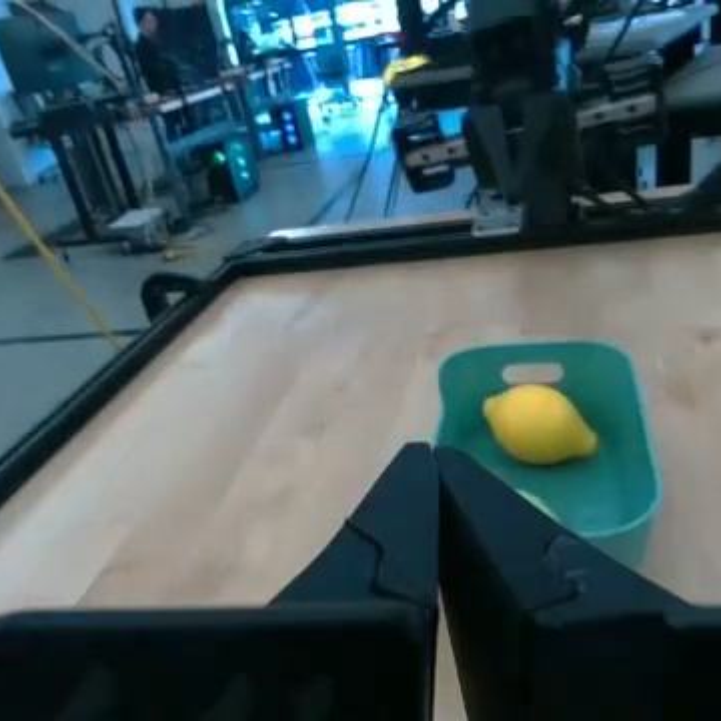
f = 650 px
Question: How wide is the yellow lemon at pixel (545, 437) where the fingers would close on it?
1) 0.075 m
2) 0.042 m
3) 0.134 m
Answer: 2

